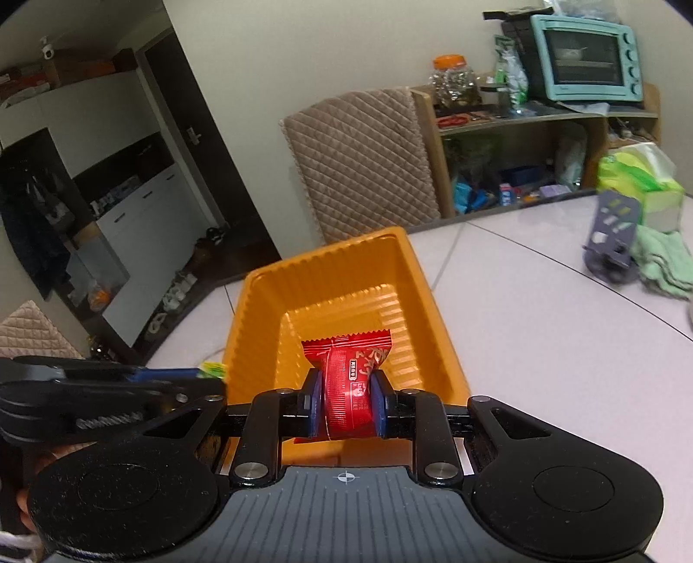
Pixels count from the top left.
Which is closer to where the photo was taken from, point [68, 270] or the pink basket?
No pink basket visible.
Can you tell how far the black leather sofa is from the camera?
Not visible.
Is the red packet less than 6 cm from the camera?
No.
